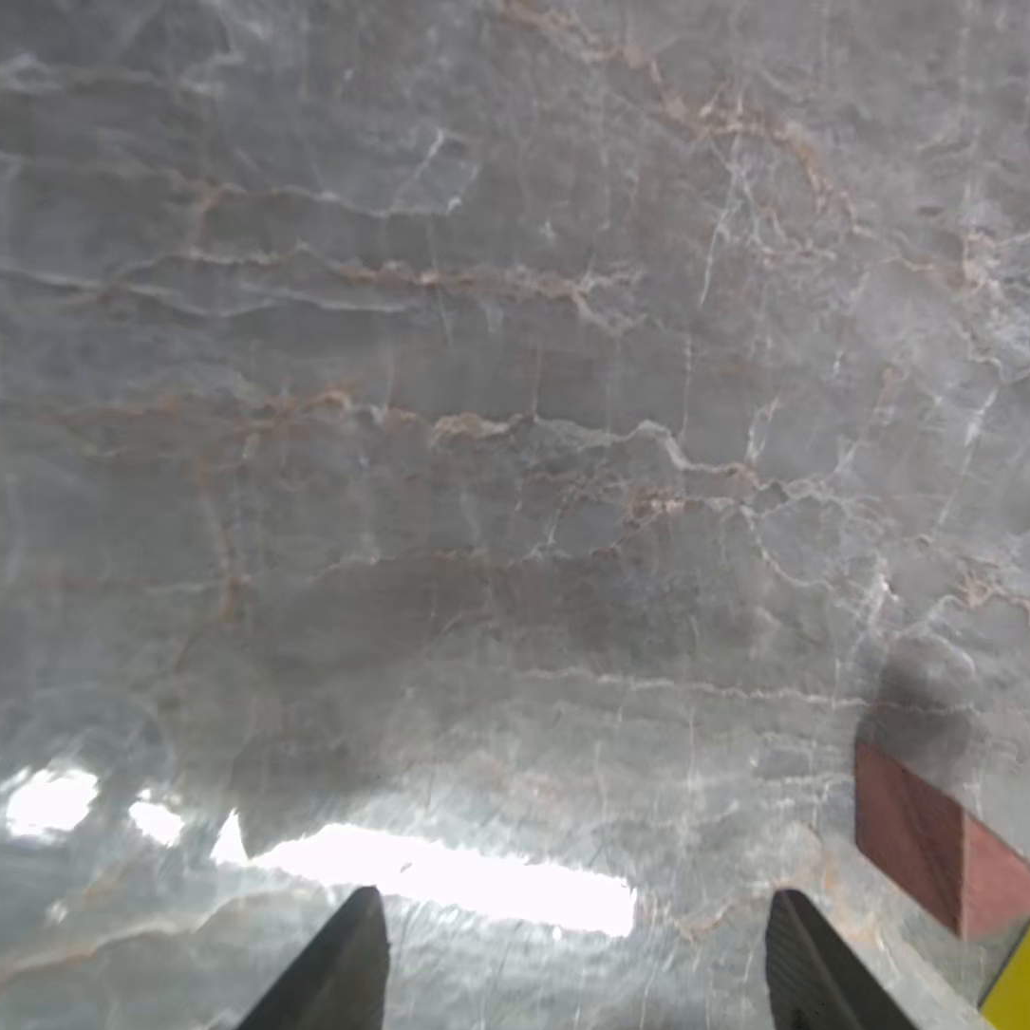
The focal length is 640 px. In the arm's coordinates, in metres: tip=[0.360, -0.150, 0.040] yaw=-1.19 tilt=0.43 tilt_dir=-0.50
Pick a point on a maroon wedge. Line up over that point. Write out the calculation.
Maroon wedge: at (933, 848)
Where the gripper would land: (515, 811)
Error right in the picture: about 0.083 m
Error up in the picture: about -0.012 m
Picture right, in the arm's axes = (cos(yaw), sin(yaw)) = (cos(-1.19), sin(-1.19)) = (0.372, -0.928)
Picture up, in the arm's axes = (-sin(yaw), cos(yaw)) = (0.928, 0.372)
Move = error right * picture right + error up * picture up = 0.083 * (0.372, -0.928) + (-0.012) * (0.928, 0.372) = (0.020, -0.081) m
Target = tip + move = (0.360, -0.150) + (0.020, -0.081) = (0.380, -0.231) m
Distance to move = sqrt(0.020^2 + (-0.081)^2) = 0.083 m
Lined up already (within 0.02 m)? 0.083 >= 0.02, so no
